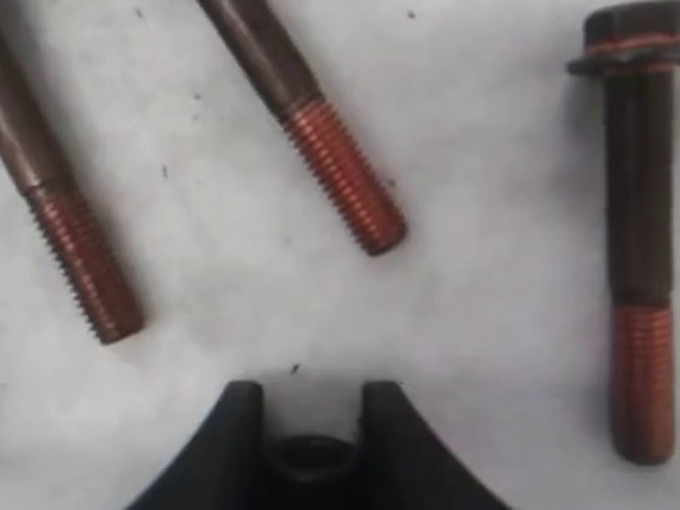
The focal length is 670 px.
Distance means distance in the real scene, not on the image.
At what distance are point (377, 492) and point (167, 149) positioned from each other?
0.067 m

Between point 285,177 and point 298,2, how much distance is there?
3.0cm

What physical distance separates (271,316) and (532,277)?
46 mm

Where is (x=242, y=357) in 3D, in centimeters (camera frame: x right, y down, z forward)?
(-1.8, 1.9, 12.2)

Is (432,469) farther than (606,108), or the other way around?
(606,108)

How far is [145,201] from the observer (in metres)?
0.119

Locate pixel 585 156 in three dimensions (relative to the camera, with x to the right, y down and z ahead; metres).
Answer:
(0.042, -0.017, 0.117)

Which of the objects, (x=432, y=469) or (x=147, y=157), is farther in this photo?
(x=147, y=157)

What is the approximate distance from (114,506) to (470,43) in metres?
0.105

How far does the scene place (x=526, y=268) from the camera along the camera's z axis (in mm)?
119

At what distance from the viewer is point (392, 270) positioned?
120mm

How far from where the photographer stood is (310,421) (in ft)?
0.404

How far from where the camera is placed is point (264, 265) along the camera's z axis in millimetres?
120

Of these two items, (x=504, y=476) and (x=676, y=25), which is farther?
(x=504, y=476)

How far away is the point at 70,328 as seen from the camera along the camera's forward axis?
0.122 meters

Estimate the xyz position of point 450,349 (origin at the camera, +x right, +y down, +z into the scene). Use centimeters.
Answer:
(2.0, 1.7, 12.1)

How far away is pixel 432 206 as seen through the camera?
11.9 cm

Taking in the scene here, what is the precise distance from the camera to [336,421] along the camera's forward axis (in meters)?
0.123

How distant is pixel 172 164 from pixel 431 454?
0.214 ft

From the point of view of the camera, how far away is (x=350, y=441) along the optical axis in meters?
0.123
